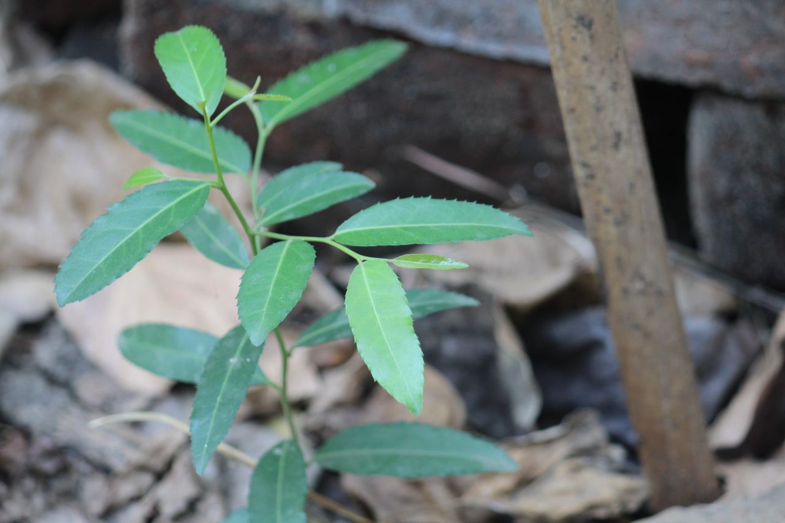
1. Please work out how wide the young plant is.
approx. 13.0 cm
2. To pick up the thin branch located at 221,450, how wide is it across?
approx. 0.3 cm
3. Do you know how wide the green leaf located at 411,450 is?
approx. 1.6 cm
